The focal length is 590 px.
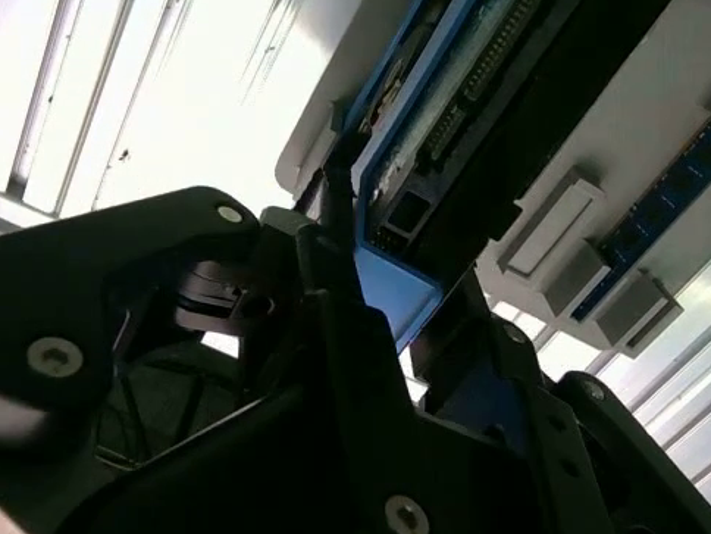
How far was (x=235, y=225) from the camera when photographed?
10.4 centimetres

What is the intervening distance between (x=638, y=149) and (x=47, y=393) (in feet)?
0.879

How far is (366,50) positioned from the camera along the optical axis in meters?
0.250

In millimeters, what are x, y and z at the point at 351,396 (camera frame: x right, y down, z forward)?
(0, 17, 76)

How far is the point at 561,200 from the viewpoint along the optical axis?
0.880 feet

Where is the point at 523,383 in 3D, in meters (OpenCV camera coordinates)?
(0.030, 0.021, 0.104)

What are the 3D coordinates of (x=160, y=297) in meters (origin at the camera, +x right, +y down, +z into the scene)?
(-0.034, 0.005, 0.101)

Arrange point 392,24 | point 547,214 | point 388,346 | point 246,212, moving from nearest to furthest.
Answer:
point 388,346
point 246,212
point 392,24
point 547,214

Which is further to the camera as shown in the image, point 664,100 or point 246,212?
point 664,100

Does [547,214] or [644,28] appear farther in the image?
[547,214]

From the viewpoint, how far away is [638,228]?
0.269m

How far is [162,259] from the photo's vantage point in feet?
0.295

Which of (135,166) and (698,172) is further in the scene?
(135,166)

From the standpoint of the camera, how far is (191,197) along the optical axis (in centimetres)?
10.5

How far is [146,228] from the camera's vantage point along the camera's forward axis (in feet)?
0.302

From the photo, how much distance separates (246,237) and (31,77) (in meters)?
0.211

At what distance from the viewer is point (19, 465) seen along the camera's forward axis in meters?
0.061

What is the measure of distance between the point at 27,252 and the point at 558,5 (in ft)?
0.300

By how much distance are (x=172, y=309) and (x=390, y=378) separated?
4.3cm

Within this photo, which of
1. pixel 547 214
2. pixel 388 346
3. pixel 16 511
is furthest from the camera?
pixel 547 214

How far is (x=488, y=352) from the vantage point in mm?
115

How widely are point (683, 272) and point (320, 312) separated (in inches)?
10.74

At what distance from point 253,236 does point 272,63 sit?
0.556 feet
